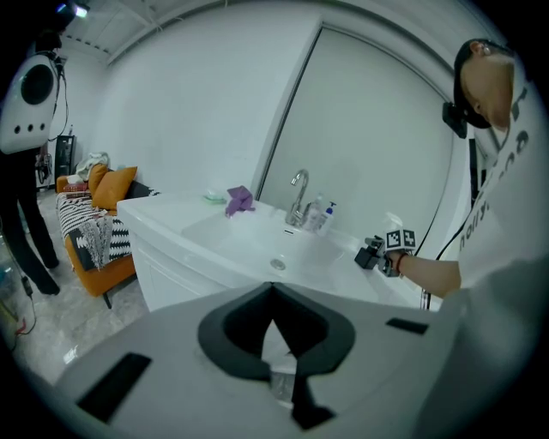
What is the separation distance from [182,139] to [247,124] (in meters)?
0.451

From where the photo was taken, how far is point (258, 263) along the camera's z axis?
500 mm

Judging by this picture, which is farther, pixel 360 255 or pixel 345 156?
pixel 345 156

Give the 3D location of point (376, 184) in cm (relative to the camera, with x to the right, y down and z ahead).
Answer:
(71.1, -24.0, 73.8)

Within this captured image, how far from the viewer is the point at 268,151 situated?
2.410 ft

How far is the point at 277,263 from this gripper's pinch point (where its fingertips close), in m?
0.447

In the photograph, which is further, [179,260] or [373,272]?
[373,272]

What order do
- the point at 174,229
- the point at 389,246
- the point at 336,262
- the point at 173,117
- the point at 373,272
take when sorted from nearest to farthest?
the point at 174,229, the point at 389,246, the point at 373,272, the point at 336,262, the point at 173,117

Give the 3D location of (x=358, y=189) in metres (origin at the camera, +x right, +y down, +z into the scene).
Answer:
(0.579, -0.205, 0.765)

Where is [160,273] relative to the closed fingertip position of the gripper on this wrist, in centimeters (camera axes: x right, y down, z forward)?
(-34.7, 11.2, 19.5)

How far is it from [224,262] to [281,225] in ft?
1.335

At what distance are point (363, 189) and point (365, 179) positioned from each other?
7.2 cm

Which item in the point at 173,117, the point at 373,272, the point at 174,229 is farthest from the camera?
the point at 173,117

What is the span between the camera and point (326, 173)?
771mm

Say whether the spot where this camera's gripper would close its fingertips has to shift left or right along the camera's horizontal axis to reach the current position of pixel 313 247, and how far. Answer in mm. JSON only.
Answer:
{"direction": "right", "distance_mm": 182}

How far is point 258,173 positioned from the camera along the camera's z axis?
0.728 metres

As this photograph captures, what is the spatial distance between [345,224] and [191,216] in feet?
2.952

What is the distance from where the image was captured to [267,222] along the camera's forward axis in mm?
599

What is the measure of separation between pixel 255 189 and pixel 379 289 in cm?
76.8

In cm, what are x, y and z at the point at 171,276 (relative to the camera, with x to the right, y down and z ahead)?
(-29.1, 16.4, 29.8)

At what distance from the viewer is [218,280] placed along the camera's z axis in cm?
22.4

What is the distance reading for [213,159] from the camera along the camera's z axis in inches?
25.97

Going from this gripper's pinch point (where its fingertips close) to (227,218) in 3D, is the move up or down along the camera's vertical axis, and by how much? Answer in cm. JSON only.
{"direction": "up", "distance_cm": 6.0}

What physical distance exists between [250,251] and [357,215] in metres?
0.755

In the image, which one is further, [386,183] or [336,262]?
[386,183]

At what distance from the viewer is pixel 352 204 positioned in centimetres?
79.8

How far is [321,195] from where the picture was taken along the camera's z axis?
590 millimetres
